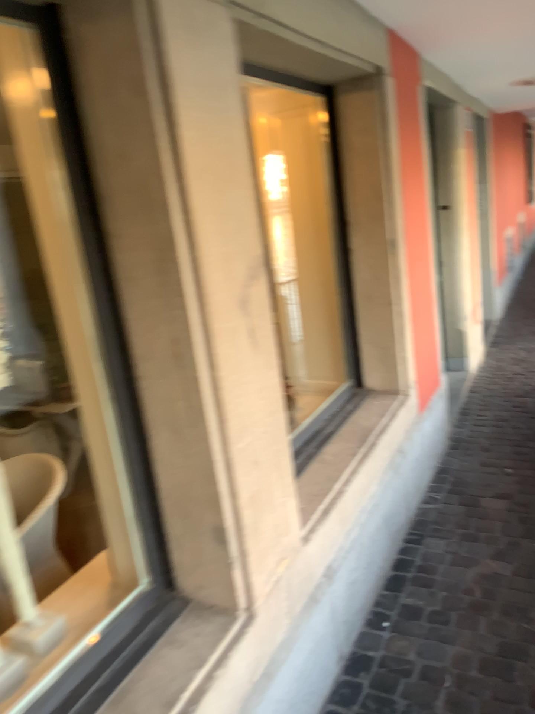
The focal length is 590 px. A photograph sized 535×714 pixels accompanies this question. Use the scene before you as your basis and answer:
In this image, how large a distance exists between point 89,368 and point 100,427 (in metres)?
0.16

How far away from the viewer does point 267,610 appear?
59.6 inches

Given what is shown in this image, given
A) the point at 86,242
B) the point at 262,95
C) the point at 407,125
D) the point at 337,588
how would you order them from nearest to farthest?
the point at 86,242 < the point at 337,588 < the point at 262,95 < the point at 407,125

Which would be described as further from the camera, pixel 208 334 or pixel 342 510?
pixel 342 510

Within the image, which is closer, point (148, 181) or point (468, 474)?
point (148, 181)

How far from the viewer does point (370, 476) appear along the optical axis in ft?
7.34

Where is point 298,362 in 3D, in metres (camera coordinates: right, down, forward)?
(0.15, 0.04, 3.01)

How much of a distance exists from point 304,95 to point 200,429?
179cm

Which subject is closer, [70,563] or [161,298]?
[161,298]

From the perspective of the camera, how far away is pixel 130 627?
1.38 m

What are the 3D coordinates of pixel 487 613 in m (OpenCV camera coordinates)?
(0.75, 0.88, 2.01)

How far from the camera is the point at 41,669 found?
4.50 feet

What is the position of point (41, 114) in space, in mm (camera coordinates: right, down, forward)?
(-475, -504, 1235)

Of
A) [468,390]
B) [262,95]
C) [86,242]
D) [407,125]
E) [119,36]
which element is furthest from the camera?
[468,390]

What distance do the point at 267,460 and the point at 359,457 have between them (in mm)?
758

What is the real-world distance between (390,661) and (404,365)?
1.27 m

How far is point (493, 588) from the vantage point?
213 centimetres

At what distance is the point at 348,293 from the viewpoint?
2699 mm

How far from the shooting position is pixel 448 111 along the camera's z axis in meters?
4.12

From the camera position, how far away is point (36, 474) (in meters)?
2.96

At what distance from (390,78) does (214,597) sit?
224cm

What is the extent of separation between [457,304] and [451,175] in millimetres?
952

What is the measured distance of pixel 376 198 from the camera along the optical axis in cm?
254
